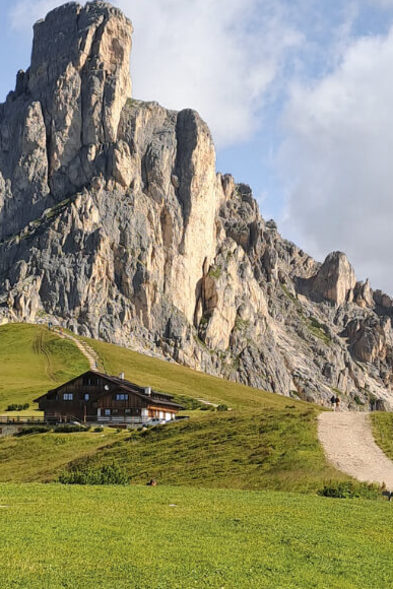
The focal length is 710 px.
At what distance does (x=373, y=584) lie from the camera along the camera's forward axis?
74.9ft

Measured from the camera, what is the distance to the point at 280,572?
74.7ft

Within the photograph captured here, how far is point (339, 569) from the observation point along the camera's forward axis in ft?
78.9

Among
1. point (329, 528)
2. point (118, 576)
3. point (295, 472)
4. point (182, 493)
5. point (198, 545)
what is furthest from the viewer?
point (295, 472)

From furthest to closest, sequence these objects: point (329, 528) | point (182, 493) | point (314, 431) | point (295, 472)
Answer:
point (314, 431), point (295, 472), point (182, 493), point (329, 528)

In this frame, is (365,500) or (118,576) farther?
(365,500)

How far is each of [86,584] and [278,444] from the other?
4049cm

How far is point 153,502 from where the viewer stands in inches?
1375

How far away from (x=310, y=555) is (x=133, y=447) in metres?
40.7

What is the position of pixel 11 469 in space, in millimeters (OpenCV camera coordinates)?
(-16173, 15205, 62709)

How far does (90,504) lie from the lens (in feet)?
108

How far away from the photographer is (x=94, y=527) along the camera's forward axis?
88.3 feet

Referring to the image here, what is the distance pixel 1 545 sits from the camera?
2285 centimetres

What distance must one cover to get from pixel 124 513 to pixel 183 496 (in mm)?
7708

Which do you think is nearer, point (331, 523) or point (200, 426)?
point (331, 523)

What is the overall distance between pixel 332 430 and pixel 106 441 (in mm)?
21563

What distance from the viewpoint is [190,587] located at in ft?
66.2

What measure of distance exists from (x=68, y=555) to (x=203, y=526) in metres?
7.83

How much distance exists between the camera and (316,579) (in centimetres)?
2243

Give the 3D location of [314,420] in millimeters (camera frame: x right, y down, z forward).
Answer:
(10582, 11761, 71219)

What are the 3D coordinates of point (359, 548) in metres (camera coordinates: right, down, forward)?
(5.50, 8.81, 27.43)

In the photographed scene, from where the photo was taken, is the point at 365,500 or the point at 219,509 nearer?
the point at 219,509

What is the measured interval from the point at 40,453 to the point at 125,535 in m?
45.5
